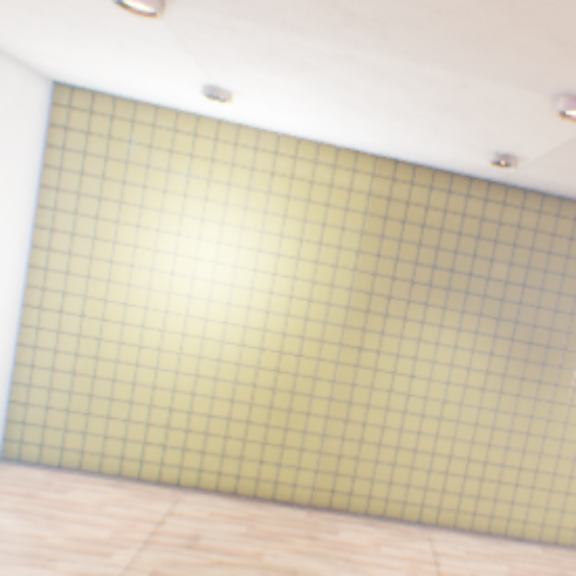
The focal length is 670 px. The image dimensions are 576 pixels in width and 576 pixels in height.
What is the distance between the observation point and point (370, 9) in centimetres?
356

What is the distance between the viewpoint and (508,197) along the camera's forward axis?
7.92 m

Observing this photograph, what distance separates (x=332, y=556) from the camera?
6.98 metres

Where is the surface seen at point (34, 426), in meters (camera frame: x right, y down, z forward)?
(-2.88, 1.70, 8.65)

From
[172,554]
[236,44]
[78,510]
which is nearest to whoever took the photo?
[236,44]

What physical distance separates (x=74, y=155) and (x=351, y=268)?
337cm

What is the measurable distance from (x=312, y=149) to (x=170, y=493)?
440cm

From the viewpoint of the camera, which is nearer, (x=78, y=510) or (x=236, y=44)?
(x=236, y=44)

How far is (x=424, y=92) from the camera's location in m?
4.84

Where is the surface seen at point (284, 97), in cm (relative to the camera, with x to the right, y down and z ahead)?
(4, -165, 618)

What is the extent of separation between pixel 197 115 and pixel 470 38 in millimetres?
5163

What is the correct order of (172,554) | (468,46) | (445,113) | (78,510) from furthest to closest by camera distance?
(78,510) → (172,554) → (445,113) → (468,46)

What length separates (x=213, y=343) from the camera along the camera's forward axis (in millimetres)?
8381

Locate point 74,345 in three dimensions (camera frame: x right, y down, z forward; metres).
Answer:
(-2.40, 0.72, 8.56)

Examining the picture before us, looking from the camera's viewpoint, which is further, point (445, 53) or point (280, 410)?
point (280, 410)

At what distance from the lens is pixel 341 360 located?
8.23 meters

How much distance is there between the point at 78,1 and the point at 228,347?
4379 mm

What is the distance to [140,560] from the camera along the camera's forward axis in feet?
21.3

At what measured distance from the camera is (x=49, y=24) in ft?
18.8

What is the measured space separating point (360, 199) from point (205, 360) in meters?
2.68

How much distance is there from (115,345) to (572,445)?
19.0 feet

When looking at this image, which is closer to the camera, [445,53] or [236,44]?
[445,53]

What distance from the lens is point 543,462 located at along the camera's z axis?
799cm
